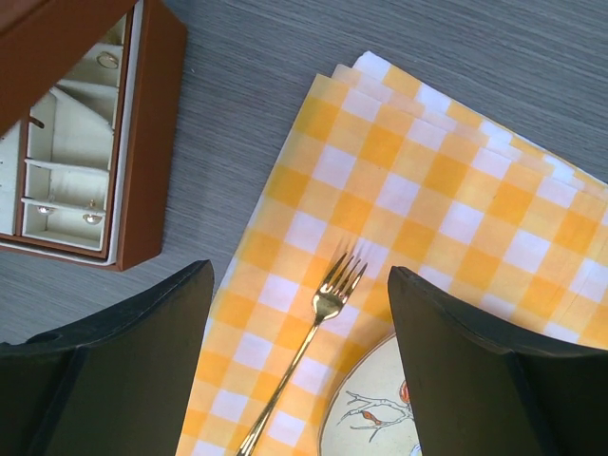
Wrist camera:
What's the depth of pixel column 203, row 256 in this frame in mm? Number only. 291
How far is pixel column 502, row 354 to pixel column 86, row 146 in mm? Number only. 261
Compute the depth of pixel column 502, row 354 in camera coordinates. [mm] Number only. 64
Which has the larger depth value, pixel column 248, row 375 or pixel column 86, row 146? pixel column 248, row 375
How far away does pixel column 125, row 217 sit from the point where this was shot in mm? Number only. 230
